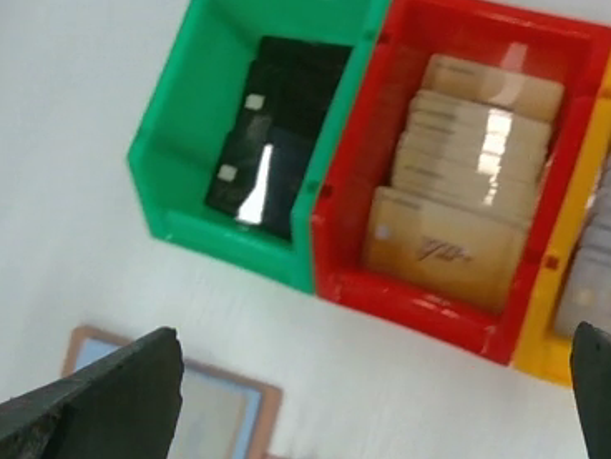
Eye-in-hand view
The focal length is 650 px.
Along the viewing direction, how far away is the spot at pixel (5, 338) in millimeters? Tell me briefly.
It's 499 mm away.
The spot at pixel (357, 215) vs the spot at pixel (68, 458): is the first one farther from the camera? Answer yes or no.
yes
Could you tell me how far apart the spot at pixel (392, 197) and the spot at pixel (211, 336) really are in millimeters? Tell me briefly.
Just about 155 mm.
Does the spot at pixel (392, 197) fall at a range of less than 730 mm from the camera? Answer yes or no.
yes
Estimate depth: the spot at pixel (332, 74). (in millimeters) Tell me briefly.
Somewhere near 433 mm.
What's the z-distance of the spot at pixel (211, 336) from the camera in millimeters? Tell me briefly.
442 mm from the camera.
